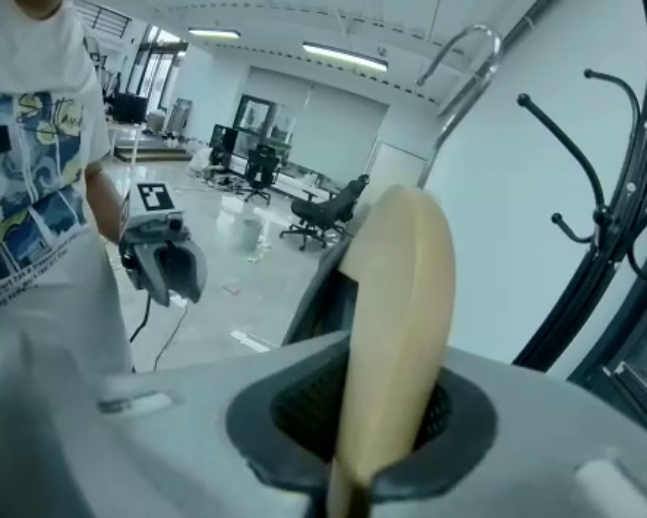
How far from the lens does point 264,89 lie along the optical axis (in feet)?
13.233

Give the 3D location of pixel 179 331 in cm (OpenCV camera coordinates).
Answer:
(-95.4, 49.4, 139.7)

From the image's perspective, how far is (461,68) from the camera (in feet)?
5.161

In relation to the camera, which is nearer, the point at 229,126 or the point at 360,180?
the point at 360,180

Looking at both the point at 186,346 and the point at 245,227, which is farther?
the point at 245,227

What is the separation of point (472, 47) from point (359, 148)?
272.4 cm

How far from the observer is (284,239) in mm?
3054

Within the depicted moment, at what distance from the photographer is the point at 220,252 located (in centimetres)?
233.5

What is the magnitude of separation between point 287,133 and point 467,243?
4.337 m

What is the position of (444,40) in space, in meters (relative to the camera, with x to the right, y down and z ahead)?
(1.171, -2.280, 1.392)

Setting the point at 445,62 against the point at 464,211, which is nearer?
the point at 464,211

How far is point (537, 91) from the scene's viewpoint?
594 mm

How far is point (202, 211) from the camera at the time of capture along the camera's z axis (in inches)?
116.48

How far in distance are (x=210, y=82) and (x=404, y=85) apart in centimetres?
457.8

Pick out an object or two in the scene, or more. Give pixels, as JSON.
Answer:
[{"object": "hanger", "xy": [391, 327]}, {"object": "coat rack", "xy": [616, 227]}]

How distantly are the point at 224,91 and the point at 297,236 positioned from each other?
4091 mm

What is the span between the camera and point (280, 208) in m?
3.998

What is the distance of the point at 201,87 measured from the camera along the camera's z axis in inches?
169.25
